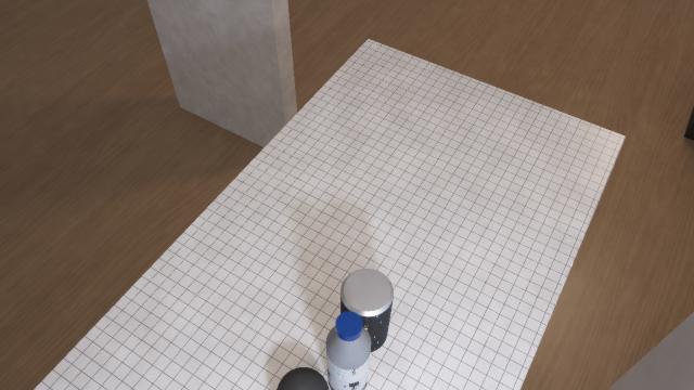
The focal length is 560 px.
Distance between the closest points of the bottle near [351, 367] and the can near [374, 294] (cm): 1.0
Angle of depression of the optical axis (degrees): 52
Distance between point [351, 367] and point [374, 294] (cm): 9.2
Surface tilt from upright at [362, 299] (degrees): 90
